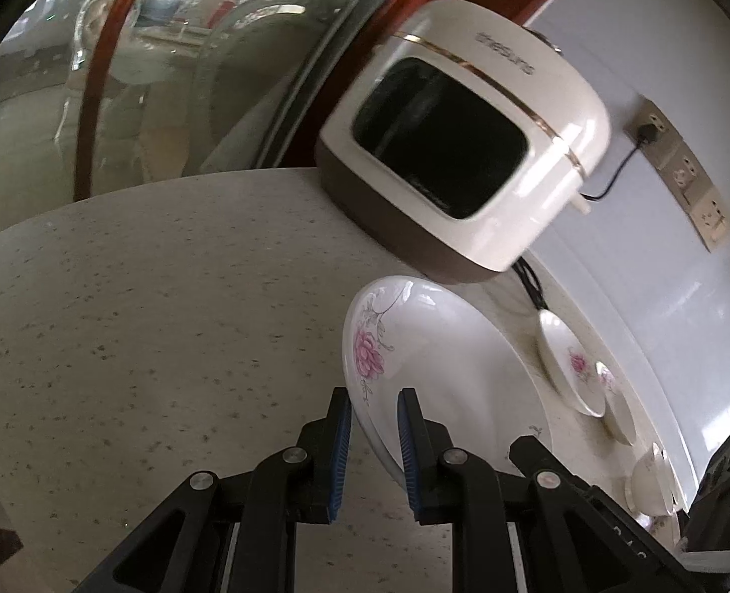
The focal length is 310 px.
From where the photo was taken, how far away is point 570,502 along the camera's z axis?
4.9 centimetres

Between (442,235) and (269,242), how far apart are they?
115 mm

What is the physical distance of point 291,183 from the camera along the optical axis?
23.4 centimetres

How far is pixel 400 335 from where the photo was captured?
0.164 m

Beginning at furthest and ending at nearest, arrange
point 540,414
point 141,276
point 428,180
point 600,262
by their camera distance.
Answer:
point 600,262 > point 428,180 > point 540,414 > point 141,276

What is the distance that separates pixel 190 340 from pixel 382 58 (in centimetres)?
22.0

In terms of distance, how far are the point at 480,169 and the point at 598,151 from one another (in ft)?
0.368

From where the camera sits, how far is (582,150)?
162mm

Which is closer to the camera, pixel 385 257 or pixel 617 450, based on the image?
pixel 385 257

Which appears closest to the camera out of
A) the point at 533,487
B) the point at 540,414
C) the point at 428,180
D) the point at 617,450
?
the point at 533,487

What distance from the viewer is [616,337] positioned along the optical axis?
39.6 centimetres

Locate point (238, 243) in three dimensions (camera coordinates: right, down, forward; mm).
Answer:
(-70, -30, 159)

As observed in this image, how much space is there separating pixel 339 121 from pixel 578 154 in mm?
178

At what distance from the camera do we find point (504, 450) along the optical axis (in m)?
0.143

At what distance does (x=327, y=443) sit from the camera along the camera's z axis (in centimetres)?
7.9

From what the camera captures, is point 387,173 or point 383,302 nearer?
point 383,302

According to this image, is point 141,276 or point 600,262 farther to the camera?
point 600,262

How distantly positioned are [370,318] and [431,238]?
0.309 ft

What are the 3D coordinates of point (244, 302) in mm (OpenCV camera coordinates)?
(-57, 2, 137)

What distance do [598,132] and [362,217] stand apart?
201 mm

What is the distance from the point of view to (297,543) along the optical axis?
80 millimetres

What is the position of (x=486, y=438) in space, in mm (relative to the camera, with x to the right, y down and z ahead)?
(68, 78, 150)

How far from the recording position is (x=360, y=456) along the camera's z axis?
0.119m
